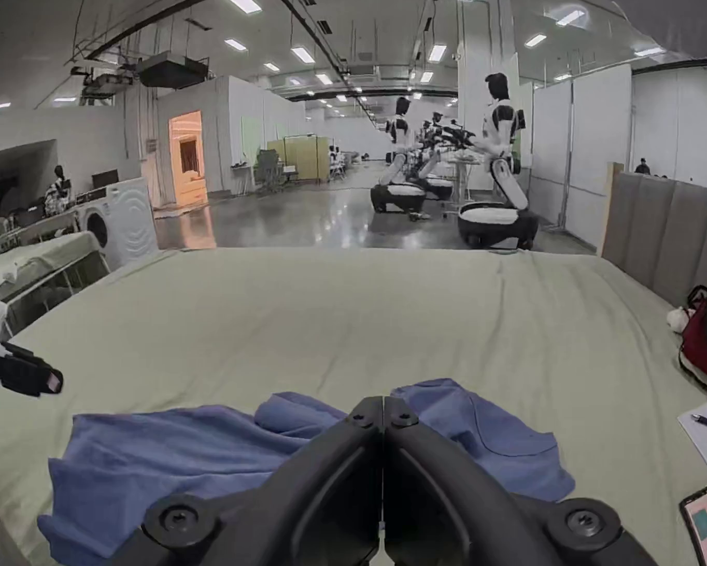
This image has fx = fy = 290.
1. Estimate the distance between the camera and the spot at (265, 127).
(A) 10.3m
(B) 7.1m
(B) 7.1m
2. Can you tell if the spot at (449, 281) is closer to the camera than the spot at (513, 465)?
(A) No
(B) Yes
(A) No
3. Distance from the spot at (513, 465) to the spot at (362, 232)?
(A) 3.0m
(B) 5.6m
(A) 3.0m
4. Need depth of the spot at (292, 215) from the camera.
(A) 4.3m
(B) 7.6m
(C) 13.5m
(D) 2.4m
(A) 4.3m
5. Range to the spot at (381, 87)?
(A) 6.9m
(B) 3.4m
(A) 6.9m
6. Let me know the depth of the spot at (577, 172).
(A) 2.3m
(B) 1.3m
(A) 2.3m
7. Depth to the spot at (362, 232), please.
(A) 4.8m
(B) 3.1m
(B) 3.1m
